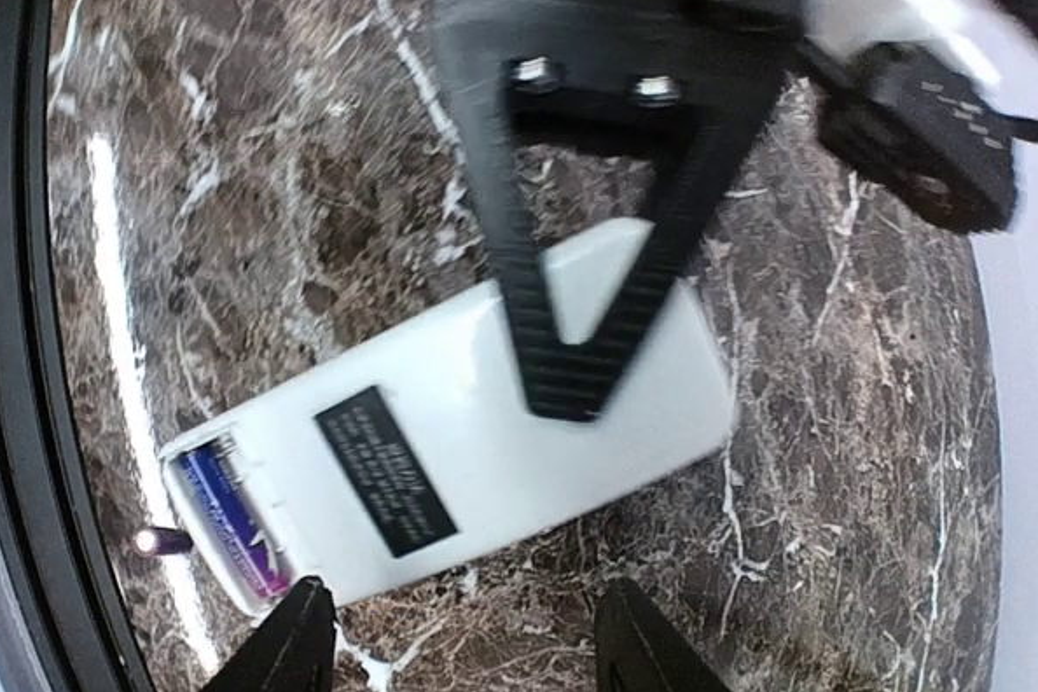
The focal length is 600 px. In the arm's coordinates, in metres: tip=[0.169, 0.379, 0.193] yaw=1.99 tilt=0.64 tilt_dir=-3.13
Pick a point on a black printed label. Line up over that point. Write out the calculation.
Black printed label: pixel (399, 495)
Spot straight below the gripper: (429, 561)
Error right in the image ≈ -0.006 m
Error up in the image ≈ 0.015 m
Image right, in the arm's axes = (cos(yaw), sin(yaw)) = (cos(1.99), sin(1.99)) = (-0.407, 0.913)
Image up, in the arm's axes = (-sin(yaw), cos(yaw)) = (-0.913, -0.407)
Move = error right × image right + error up × image up = -0.006 × (-0.407, 0.913) + 0.015 × (-0.913, -0.407) = (-0.011, -0.012) m
New position = tip + move = (0.169, 0.379) + (-0.011, -0.012) = (0.158, 0.367) m
Length of the move = √((-0.011)² + (-0.012)²) = 0.016 m
Lined up before the move (within 0.02 m)? 0.016 < 0.02, so yes
